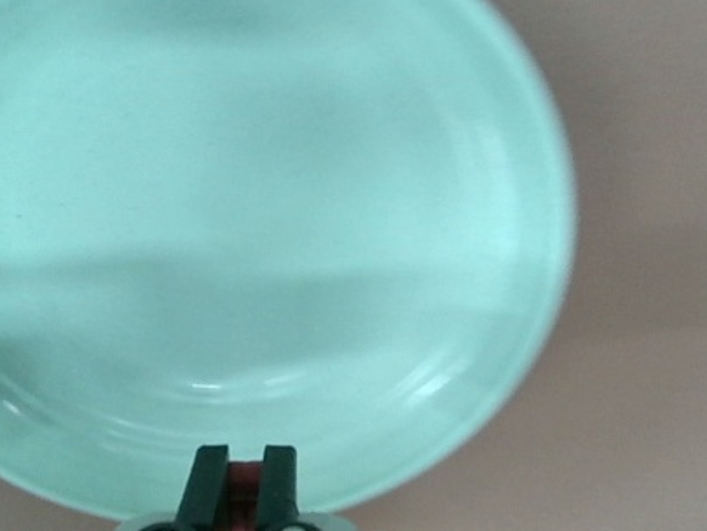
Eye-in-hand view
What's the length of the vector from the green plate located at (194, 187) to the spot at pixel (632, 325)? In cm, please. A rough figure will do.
16 cm.
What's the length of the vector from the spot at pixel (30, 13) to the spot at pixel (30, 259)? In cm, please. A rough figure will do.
7 cm.
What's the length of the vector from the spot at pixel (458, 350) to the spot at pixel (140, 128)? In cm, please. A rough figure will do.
12 cm.
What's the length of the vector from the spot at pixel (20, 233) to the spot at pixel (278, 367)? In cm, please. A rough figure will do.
9 cm.
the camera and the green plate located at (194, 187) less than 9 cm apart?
No.
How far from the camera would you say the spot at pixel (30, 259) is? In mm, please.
190 mm.
